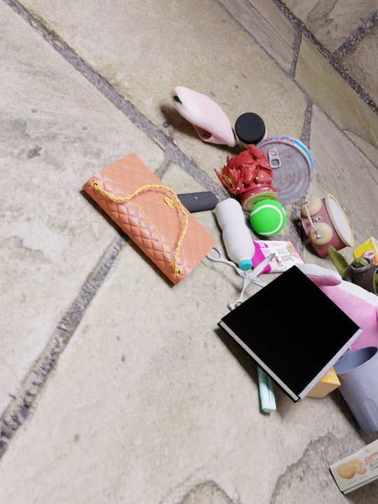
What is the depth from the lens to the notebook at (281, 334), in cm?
91.6
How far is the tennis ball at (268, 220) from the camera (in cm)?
114.4
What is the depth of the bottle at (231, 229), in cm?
102.8
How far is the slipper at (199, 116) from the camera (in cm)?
122.2
